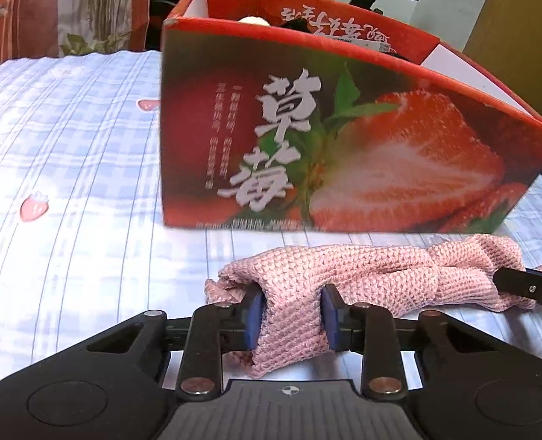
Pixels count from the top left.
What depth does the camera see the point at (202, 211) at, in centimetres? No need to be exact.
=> The range from the camera to the point at (202, 211) is 19 centimetres.
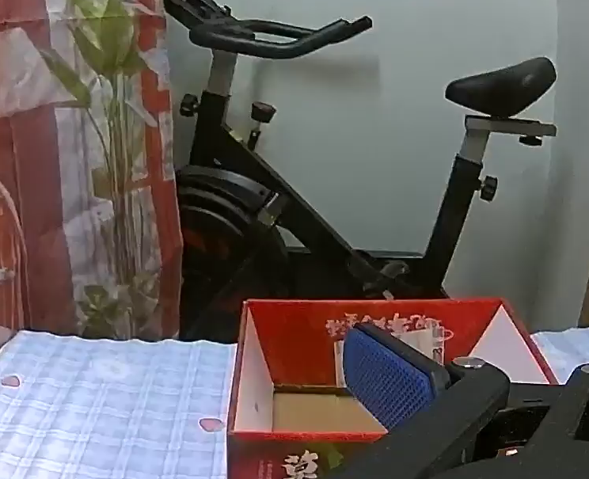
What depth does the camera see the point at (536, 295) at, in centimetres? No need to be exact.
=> The range from the camera to the point at (536, 295) is 152 centimetres.
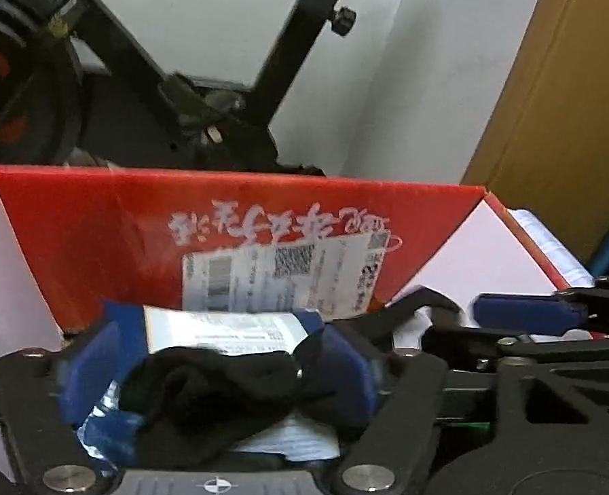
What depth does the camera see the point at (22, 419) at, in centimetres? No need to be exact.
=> The range from the camera to the point at (22, 419) is 7 centimetres.
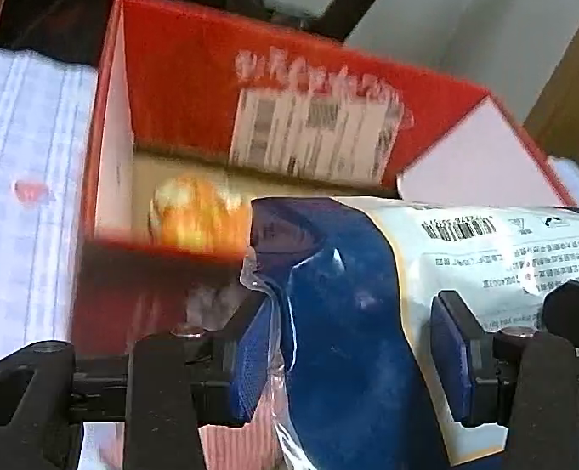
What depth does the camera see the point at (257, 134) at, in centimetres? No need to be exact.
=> The range from the camera to the point at (257, 134) is 47 centimetres.
